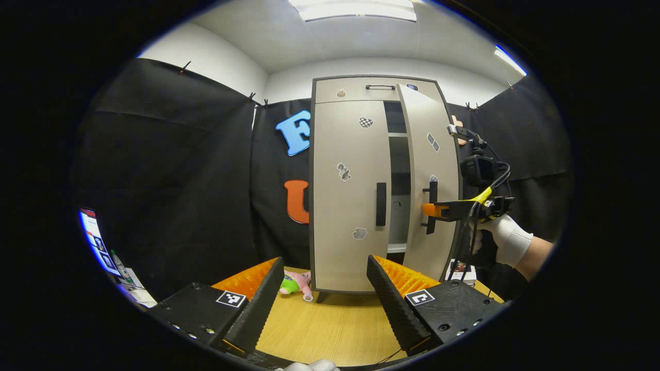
distance camera to the spot at (399, 150) (mm): 716
the spot at (320, 249) vs the spot at (307, 131) nearer: spot at (320, 249)
the spot at (344, 245) distance from viewpoint (mm): 542
farthest of the spot at (369, 136) and the spot at (239, 108): spot at (239, 108)
the spot at (320, 249) to the spot at (239, 108) dist (mm): 1114
range to the spot at (225, 275) (mm): 738
the spot at (399, 150) ↔ the spot at (307, 131) distance (mm): 610
